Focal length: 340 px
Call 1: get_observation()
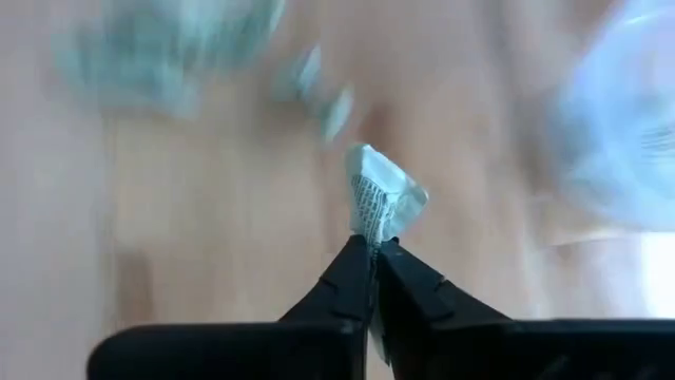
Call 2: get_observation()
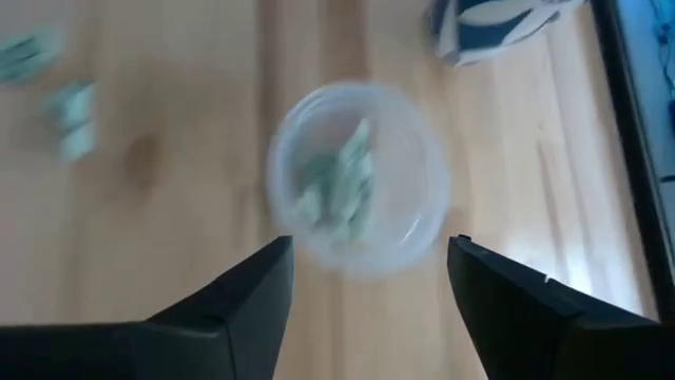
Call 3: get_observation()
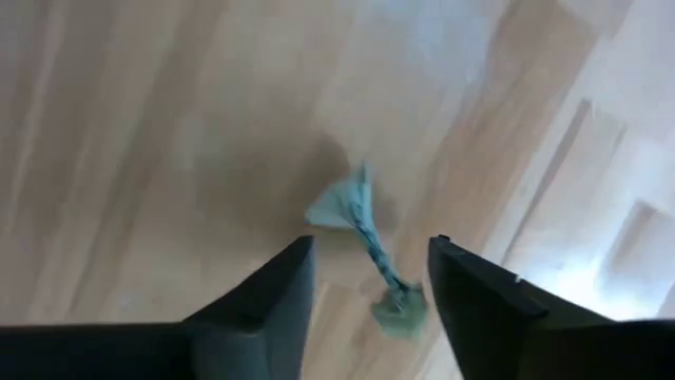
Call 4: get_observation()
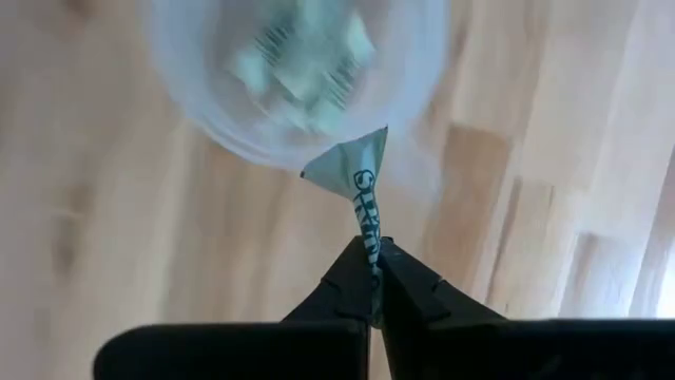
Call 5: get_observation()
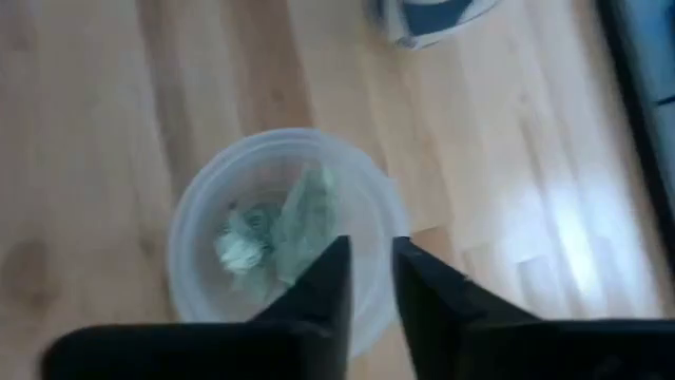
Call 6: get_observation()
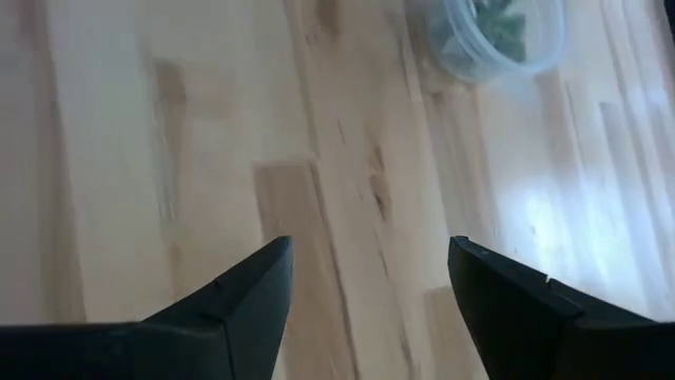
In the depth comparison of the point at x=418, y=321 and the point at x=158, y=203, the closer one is the point at x=158, y=203.
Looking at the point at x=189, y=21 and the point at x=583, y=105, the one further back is the point at x=583, y=105.
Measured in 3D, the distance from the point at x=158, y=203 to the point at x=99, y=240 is 3.1 cm.
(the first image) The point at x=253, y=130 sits 14.8 cm from the camera.
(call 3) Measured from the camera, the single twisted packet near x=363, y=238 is 11.5 cm away.
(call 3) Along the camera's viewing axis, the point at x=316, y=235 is 11.2 cm out.
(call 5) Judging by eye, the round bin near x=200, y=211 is 13.9 cm from the camera.
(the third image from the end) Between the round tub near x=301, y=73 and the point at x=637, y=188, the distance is 20.2 cm.
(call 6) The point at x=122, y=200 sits 17.0 cm from the camera.
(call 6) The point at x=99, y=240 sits 16.4 cm from the camera.
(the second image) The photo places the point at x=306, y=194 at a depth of 22.4 cm.
